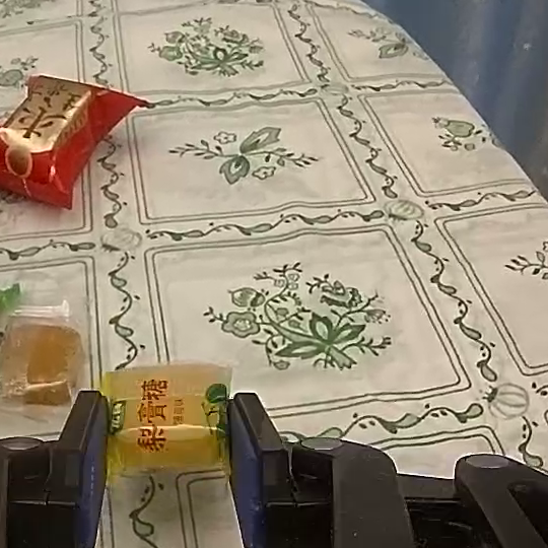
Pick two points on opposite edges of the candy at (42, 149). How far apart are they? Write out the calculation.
Physical size ~ 4.8 cm
Opposite edges: (12, 192), (88, 85)
Size in pixels = sqrt((88 - 12)**2 + (192 - 85)**2) = 131 px
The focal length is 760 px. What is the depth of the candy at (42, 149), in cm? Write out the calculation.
Depth = focal length * physical size / size in pixels = 760 * 4.8 / 131 = 27.8 cm
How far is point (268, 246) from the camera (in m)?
0.250
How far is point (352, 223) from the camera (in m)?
0.257
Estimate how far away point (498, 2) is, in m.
0.838
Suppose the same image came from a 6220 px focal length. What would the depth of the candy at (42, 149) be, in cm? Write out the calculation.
Depth = focal length * physical size / size in pixels = 6220 * 4.8 / 131 = 227.9 cm
